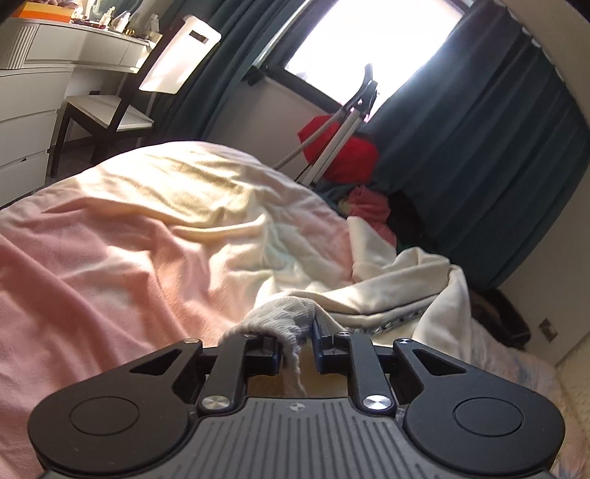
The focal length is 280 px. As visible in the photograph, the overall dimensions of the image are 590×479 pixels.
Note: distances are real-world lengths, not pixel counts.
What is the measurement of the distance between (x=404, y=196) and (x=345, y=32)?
1.161m

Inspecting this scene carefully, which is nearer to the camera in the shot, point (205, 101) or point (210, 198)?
point (210, 198)

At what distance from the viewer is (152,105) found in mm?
1319

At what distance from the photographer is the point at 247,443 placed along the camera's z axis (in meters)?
0.050

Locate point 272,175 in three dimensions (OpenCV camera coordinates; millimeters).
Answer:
(-42, -143, 473)

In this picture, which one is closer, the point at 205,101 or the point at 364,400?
the point at 364,400

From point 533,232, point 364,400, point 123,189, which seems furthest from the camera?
point 533,232

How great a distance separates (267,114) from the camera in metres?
1.519

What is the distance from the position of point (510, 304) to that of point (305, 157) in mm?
1836

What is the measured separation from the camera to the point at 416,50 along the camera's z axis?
1270mm

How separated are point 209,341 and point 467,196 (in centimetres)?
191.2

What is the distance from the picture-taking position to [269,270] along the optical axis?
1.029 ft

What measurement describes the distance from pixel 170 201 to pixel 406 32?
187.5cm

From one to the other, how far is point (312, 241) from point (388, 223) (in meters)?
1.145

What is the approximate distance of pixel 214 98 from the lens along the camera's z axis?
1384 millimetres

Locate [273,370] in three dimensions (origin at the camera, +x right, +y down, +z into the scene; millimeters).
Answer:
(-8, 39, 89)

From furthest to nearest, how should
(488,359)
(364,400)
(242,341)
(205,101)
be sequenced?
(205,101) → (488,359) → (242,341) → (364,400)

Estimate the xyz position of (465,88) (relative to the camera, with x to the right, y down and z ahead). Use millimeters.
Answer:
(1055, -1050, 1247)

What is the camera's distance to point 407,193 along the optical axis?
164.2 centimetres

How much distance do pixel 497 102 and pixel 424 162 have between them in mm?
746

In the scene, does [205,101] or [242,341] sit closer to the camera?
[242,341]

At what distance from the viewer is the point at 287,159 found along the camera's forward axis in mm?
1153

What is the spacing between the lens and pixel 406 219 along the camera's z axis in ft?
4.822
